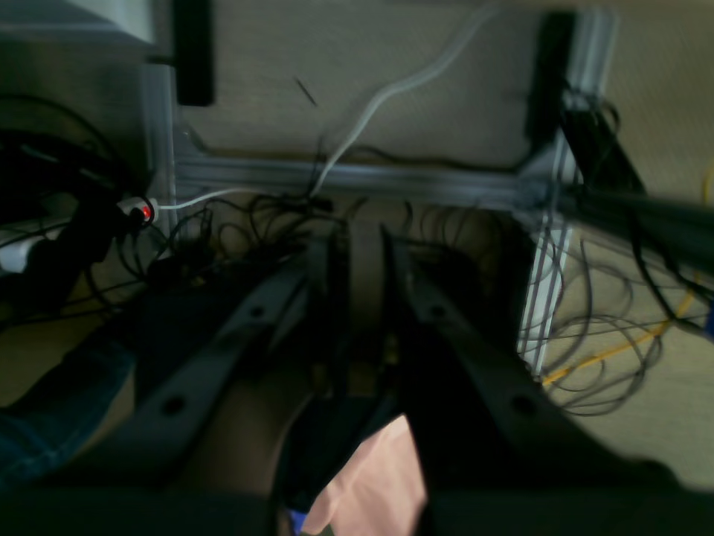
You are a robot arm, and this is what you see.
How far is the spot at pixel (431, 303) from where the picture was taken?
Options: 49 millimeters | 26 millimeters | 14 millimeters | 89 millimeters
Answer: 89 millimeters
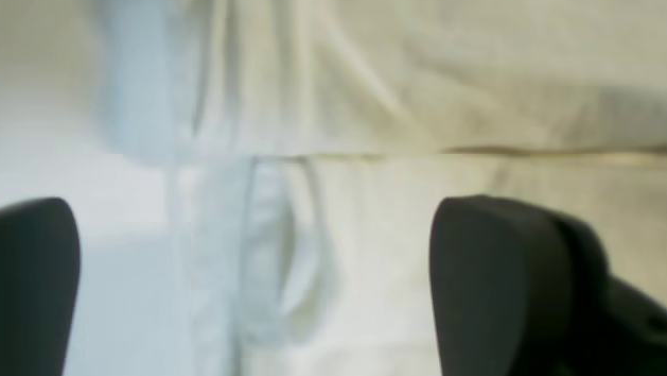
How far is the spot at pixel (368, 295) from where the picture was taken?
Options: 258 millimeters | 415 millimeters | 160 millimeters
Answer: 160 millimeters
